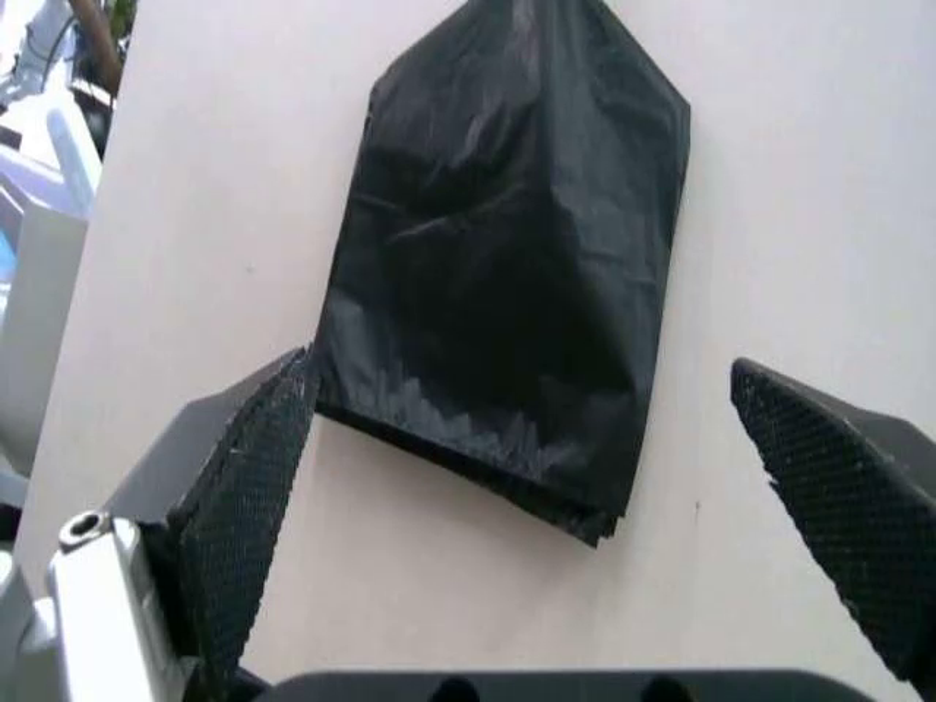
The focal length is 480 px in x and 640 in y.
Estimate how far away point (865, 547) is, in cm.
7.9
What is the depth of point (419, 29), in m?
0.495
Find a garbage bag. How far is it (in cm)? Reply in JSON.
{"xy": [486, 342], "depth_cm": 41.5}
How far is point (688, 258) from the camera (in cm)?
40.2
